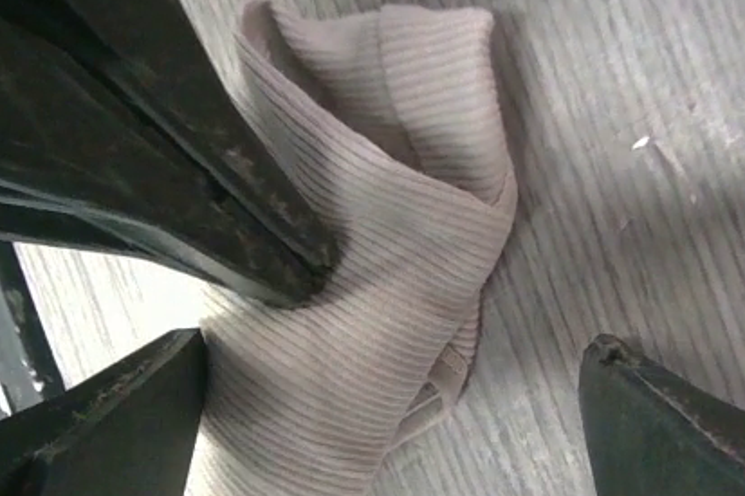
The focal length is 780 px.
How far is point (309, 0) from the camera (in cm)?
16.6
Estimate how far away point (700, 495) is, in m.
0.090
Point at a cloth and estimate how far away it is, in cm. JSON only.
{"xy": [370, 110], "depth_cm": 14.5}
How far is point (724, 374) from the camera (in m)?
0.142
